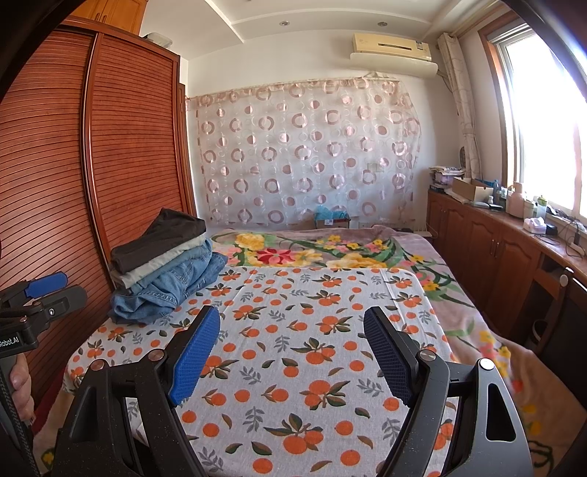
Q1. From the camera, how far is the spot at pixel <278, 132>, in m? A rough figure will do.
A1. 1.96 m

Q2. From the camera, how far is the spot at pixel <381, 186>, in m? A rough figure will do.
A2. 2.02 m

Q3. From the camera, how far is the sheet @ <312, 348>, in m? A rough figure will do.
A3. 0.32 m

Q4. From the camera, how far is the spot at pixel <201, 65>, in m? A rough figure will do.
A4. 1.74 m

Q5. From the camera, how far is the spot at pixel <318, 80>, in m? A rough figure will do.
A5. 1.71 m

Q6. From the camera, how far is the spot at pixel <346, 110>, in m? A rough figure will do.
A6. 1.80 m

